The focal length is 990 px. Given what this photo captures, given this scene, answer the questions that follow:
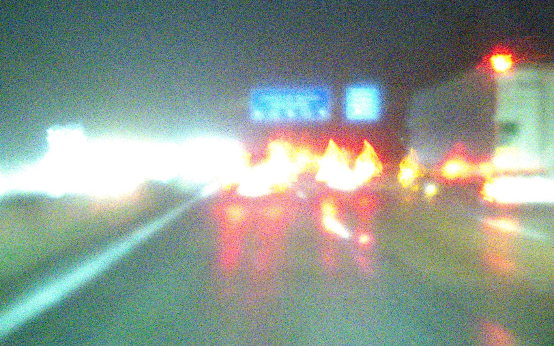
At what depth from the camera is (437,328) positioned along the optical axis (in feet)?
29.3

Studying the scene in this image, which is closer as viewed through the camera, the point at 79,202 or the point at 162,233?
the point at 79,202

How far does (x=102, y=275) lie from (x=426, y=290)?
4193 mm

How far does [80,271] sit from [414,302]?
15.3 ft

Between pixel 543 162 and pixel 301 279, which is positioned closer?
pixel 301 279

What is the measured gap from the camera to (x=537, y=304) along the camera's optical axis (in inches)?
411

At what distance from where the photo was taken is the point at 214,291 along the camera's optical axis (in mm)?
11237

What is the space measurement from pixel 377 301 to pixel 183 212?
16500 mm

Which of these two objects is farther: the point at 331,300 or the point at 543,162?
the point at 543,162

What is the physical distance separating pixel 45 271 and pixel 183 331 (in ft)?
17.4

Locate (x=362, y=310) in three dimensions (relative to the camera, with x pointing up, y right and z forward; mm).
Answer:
(-1434, 894, 10140)

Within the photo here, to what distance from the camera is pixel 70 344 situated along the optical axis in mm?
8126

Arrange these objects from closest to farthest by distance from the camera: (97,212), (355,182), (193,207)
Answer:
(97,212), (193,207), (355,182)

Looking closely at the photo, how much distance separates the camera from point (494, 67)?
2686 cm

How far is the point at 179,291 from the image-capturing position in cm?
1117

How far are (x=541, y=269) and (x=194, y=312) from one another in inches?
669

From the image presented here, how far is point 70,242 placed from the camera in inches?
630

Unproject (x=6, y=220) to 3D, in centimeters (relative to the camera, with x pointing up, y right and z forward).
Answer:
(-67, -355, 1308)

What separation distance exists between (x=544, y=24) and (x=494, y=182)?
4118 mm

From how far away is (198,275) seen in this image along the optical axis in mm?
12737

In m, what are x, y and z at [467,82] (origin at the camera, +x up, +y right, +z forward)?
(2.68, 5.97, 30.77)

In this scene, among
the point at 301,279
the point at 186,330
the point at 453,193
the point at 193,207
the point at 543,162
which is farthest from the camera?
the point at 453,193

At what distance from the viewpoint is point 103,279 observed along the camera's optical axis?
1230 centimetres
